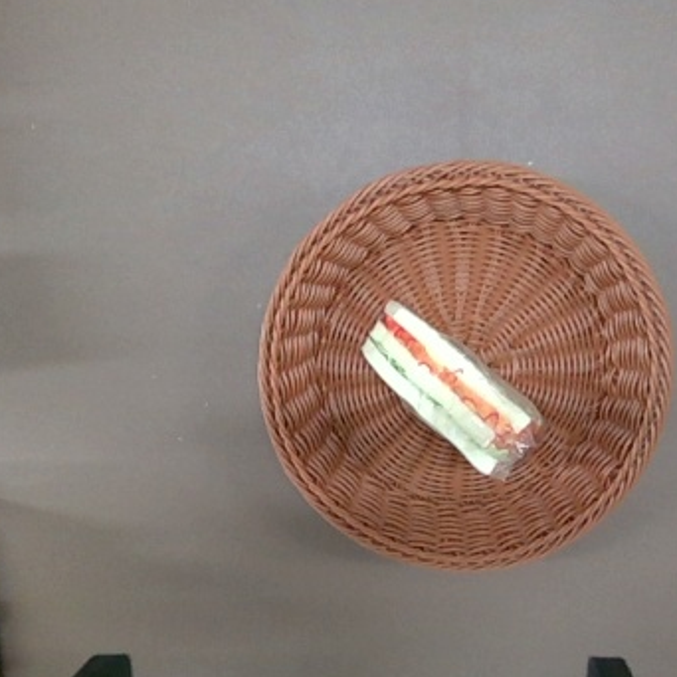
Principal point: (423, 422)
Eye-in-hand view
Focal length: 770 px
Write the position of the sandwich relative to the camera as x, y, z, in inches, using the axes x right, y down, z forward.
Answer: (0.8, -0.8, 19.8)
